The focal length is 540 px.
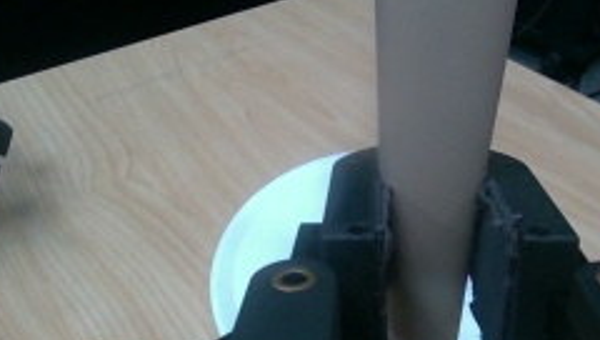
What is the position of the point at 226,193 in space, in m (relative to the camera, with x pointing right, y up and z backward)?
(-0.049, -0.016, -0.383)

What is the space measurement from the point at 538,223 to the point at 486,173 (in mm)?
15

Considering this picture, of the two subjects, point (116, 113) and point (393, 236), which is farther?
point (116, 113)

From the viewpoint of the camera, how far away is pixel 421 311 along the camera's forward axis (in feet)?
0.323

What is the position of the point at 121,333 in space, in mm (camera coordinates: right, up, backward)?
(-94, -87, -301)

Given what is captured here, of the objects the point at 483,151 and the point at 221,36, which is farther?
the point at 221,36

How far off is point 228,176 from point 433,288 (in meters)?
0.311

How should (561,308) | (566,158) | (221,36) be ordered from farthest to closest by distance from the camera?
(221,36) > (566,158) > (561,308)

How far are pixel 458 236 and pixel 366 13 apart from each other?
546 millimetres

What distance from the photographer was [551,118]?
0.425 meters

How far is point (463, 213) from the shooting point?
0.087 metres

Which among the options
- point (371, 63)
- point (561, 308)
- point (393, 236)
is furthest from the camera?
point (371, 63)

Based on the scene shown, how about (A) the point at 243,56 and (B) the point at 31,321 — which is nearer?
(B) the point at 31,321

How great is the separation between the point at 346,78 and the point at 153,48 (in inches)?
7.79

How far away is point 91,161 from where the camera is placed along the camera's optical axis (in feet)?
1.382

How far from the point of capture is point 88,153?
1.407 feet

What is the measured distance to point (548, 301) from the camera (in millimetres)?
74

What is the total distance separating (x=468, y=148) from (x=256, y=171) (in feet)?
1.065

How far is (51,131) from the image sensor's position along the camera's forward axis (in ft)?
1.495

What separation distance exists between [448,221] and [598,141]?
376mm

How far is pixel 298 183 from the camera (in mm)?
366

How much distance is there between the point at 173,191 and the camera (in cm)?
38.8

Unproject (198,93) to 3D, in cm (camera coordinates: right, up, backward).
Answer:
(-8.6, 6.6, -48.8)
